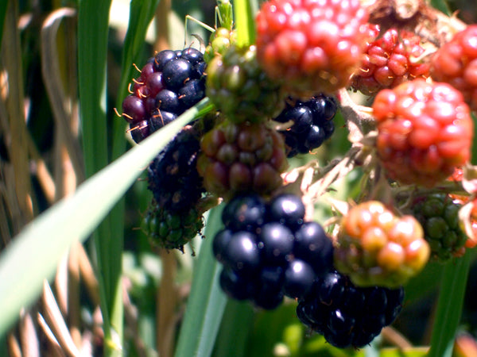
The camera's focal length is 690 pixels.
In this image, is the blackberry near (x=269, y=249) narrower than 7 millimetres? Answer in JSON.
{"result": false}
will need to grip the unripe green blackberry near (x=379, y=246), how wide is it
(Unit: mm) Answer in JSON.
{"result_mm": 14}
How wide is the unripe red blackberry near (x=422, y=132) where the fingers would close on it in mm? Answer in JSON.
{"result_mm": 14}
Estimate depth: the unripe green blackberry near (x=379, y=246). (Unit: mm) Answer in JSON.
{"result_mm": 103}
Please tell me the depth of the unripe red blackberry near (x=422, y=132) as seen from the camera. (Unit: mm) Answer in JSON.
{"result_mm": 101}
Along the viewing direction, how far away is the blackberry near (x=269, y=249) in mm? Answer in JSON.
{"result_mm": 105}
